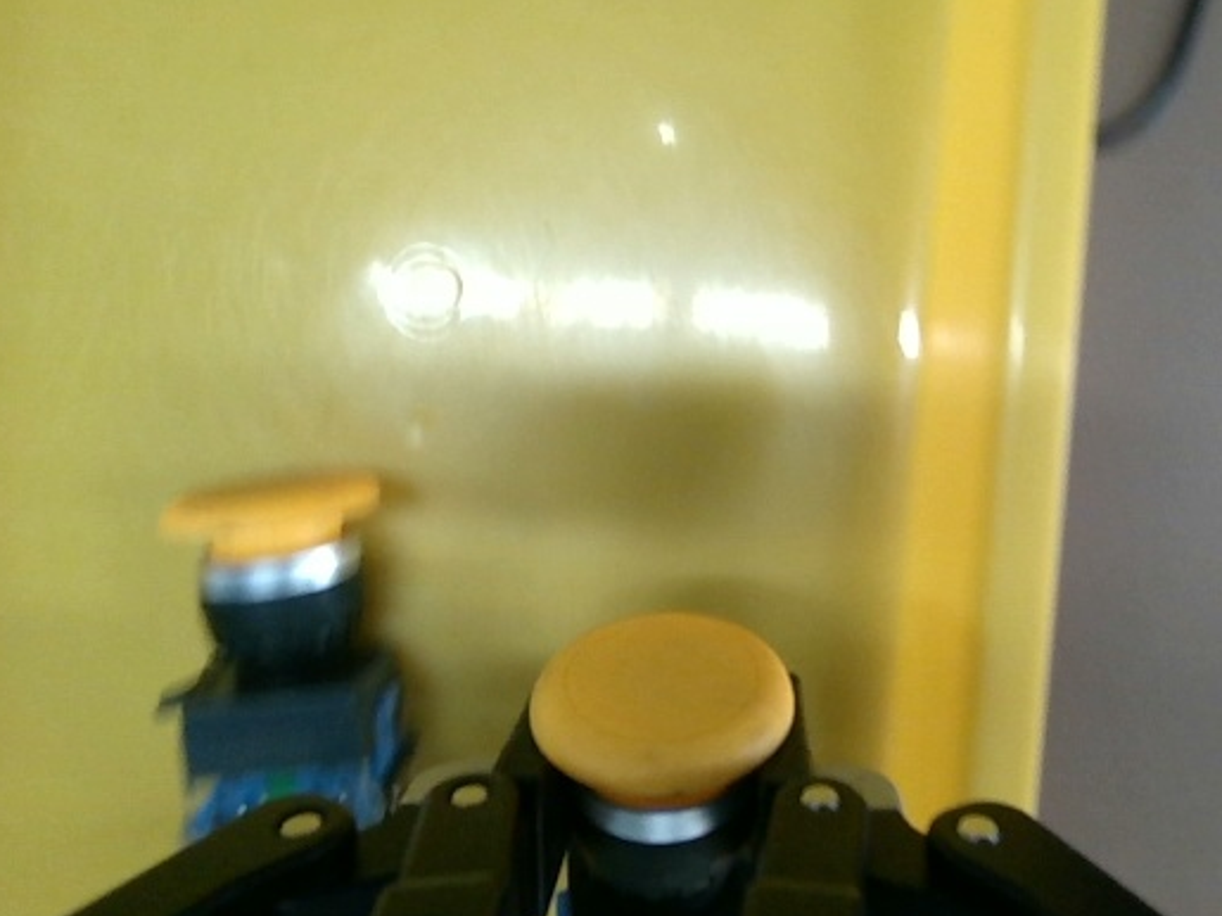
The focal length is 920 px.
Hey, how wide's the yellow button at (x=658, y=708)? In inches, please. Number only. 1.5
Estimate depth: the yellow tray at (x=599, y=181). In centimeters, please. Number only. 19.9
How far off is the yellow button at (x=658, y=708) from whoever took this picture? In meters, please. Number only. 0.129
